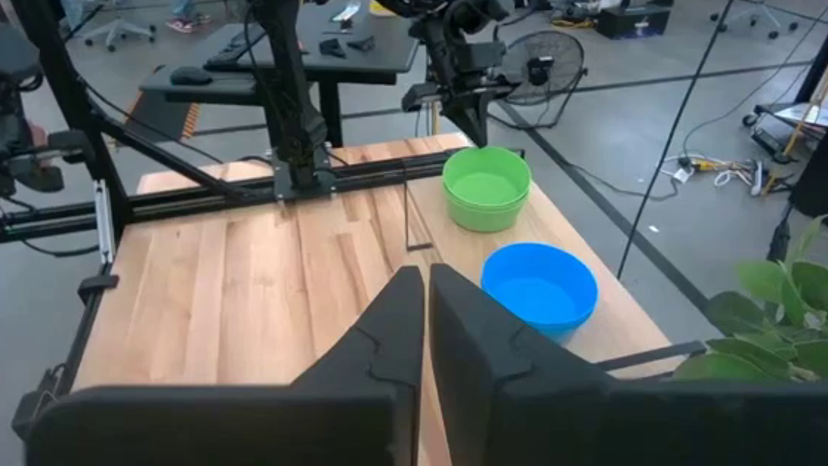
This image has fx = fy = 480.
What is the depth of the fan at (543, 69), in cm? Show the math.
Physical span ≈ 40.4 cm
Opposite edges: (540, 31), (547, 99)
Apparent span = √((547 - 540)² + (99 - 31)²) = 68 px
Depth = focal length × physical span / apparent span = 480 × 40.4 / 68 = 285.2 cm
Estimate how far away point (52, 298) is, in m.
1.930
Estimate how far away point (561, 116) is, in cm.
300.2
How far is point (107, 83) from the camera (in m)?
3.669
